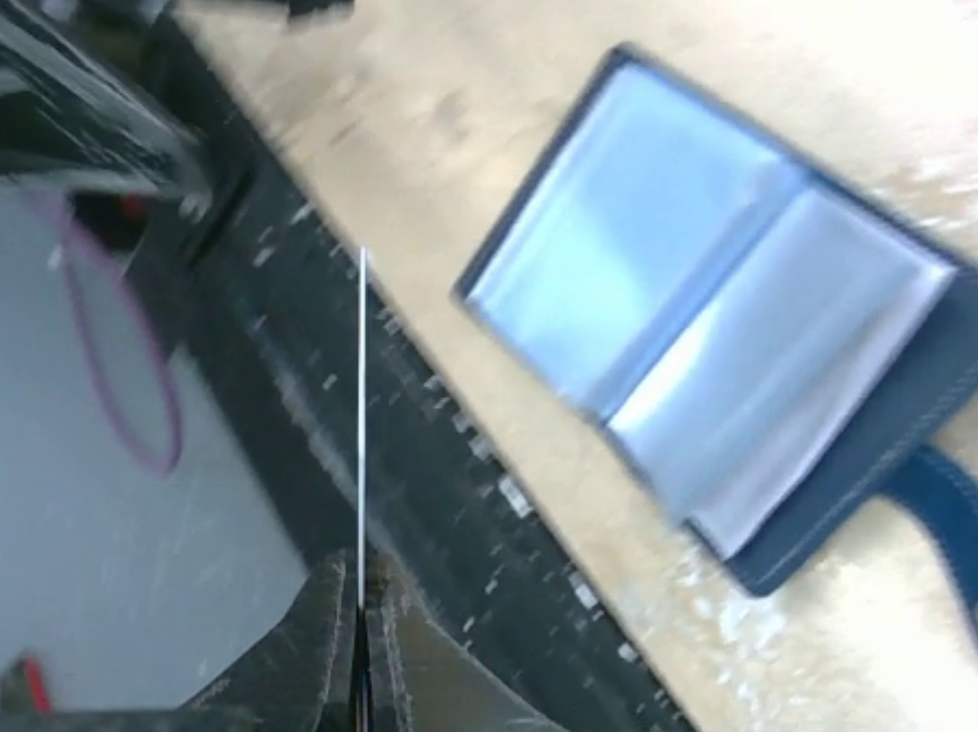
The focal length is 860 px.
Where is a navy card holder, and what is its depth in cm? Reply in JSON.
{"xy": [768, 339], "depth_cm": 24.0}
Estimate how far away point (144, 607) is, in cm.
48.3
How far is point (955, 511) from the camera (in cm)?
21.8
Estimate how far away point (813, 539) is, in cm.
23.4
